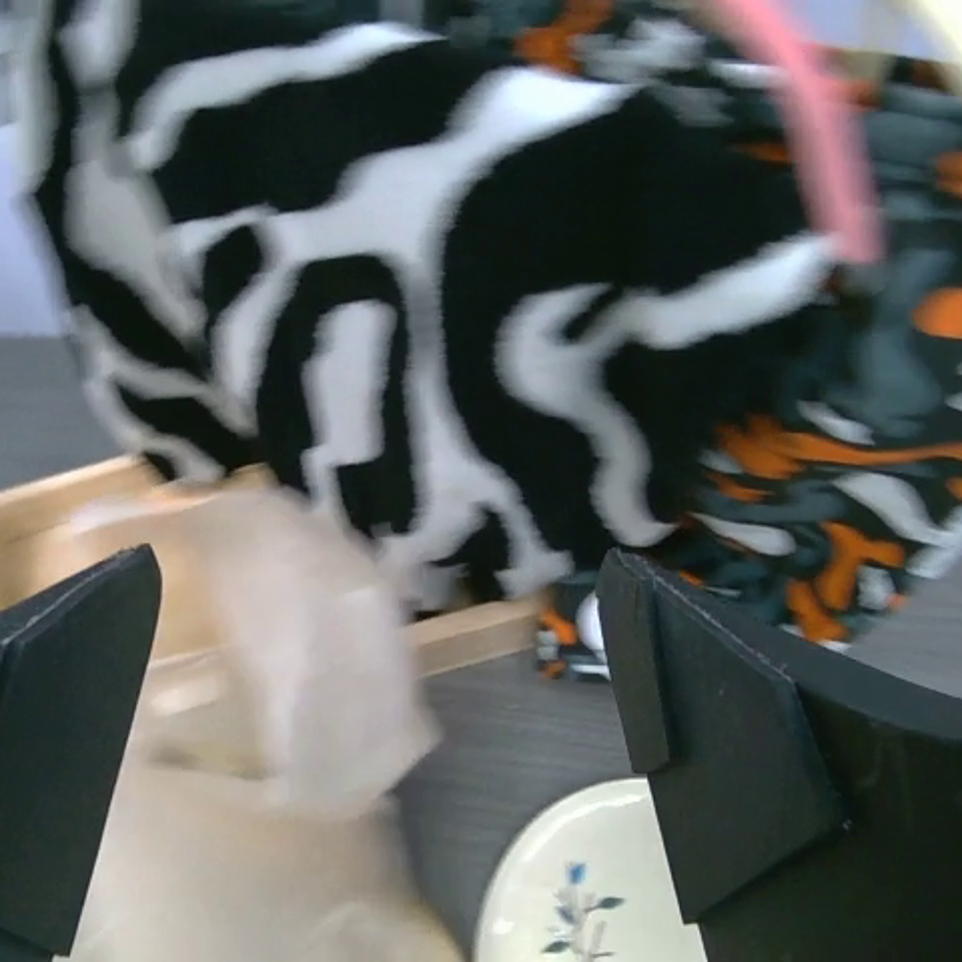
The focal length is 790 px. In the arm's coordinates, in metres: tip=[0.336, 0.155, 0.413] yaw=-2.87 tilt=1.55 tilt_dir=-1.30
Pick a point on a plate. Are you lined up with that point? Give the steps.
Plate: pixel (580, 890)
Going straight down, the gripper lands at: (510, 925)
Gap right in the image ≈ 0.042 m
Gap up in the image ≈ 0.016 m
Image right, in the arm's axes = (cos(yaw), sin(yaw)) = (cos(-2.87), sin(-2.87)) = (-0.963, -0.268)
Image up, in the arm's axes = (-sin(yaw), cos(yaw)) = (0.268, -0.963)
Move = gap right × image right + gap up × image up = 0.042 × (-0.963, -0.268) + 0.016 × (0.268, -0.963) = (-0.036, -0.027) m
Target = tip + move = (0.336, 0.155) + (-0.036, -0.027) = (0.300, 0.128) m
Length of the move = √((-0.036)² + (-0.027)²) = 0.045 m
Lined up (within 0.02 m)? 0.045 ≥ 0.02, so no
